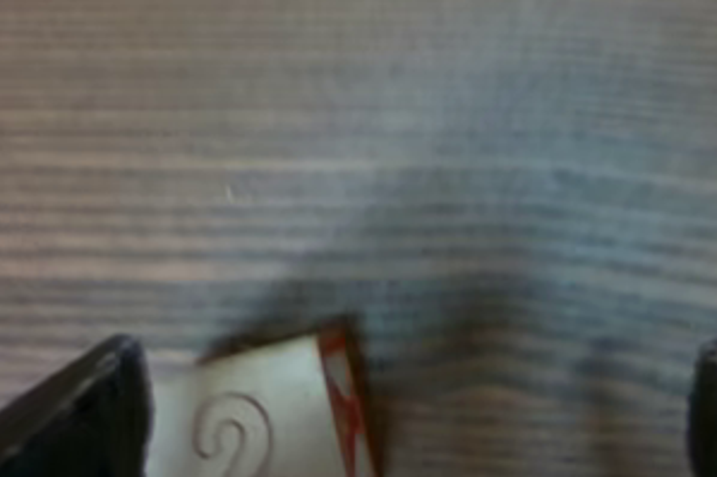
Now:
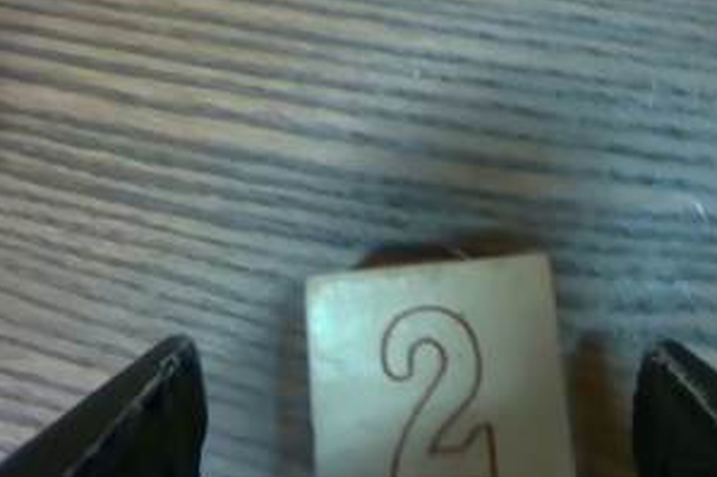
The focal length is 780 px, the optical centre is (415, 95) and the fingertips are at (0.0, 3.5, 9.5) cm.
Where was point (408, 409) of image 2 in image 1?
out of view
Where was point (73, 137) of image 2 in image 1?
out of view
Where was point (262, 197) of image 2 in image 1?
[111, 318]
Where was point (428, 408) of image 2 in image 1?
[233, 476]
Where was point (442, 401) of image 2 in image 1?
[244, 468]
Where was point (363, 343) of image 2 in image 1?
[181, 432]
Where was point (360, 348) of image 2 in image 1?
[180, 436]
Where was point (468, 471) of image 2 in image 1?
out of view
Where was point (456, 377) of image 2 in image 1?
[253, 447]
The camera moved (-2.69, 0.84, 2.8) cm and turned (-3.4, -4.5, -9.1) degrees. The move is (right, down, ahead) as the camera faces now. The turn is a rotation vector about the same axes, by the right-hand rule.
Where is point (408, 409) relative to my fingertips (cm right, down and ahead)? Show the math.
In image 1: out of view, so can't triangulate
Estimated depth ≈ 9.1 cm
Right of the camera = (x − centre x) × depth ÷ focal length = (408 − 415) × 9.1 ÷ 780 = -0.1 cm
Down from the camera = (y − centre y) × depth ÷ focal length = (409 − 95) × 9.1 ÷ 780 = 3.7 cm
Offset = (right, down, depth) − fingertips = (-0.1, 3.7, 9.1) − (0.0, 3.5, 9.5) = (-0.1, 0.2, -0.4) cm
Would the fingertips close on that exact spot? yes
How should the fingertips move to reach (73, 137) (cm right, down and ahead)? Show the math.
In image 1: out of view, so can't triangulate
Estimated depth ≈ 13.5 cm
Right of the camera = (x − centre x) × depth ÷ focal length = (73 − 415) × 13.5 ÷ 780 = -5.9 cm
Down from the camera = (y − centre y) × depth ÷ focal length = (137 − 95) × 13.5 ÷ 780 = 0.7 cm
Offset = (right, down, depth) − fingertips = (-5.9, 0.7, 13.5) − (0.0, 3.5, 9.5) = (-5.9, -2.8, 4.0) cm
Would the fingertips close on that exact spot? no
